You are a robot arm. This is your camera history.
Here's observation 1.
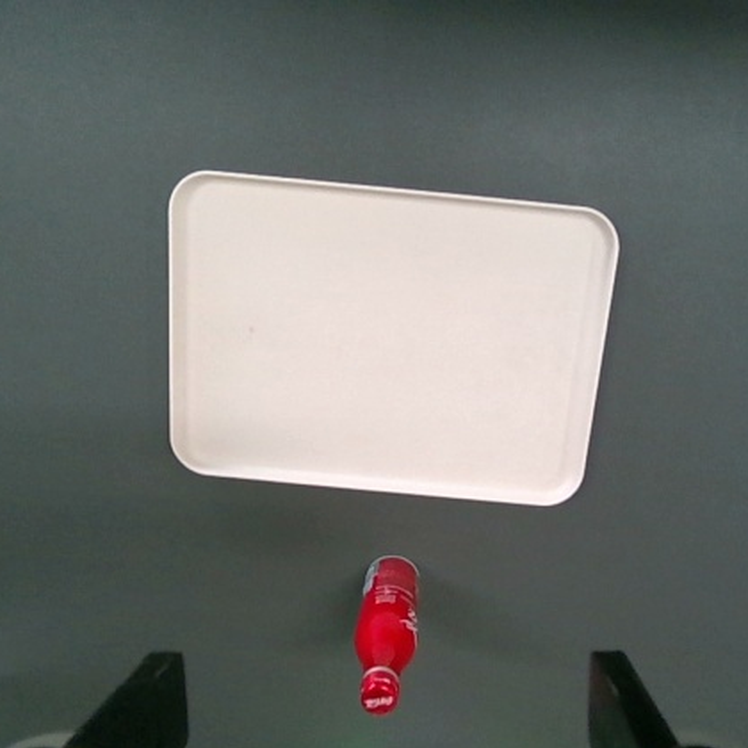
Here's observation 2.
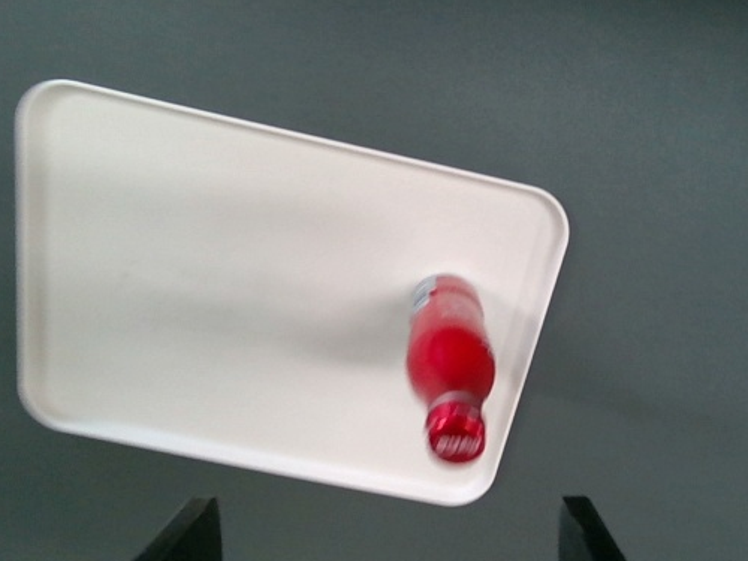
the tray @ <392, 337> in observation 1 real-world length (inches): 15.1
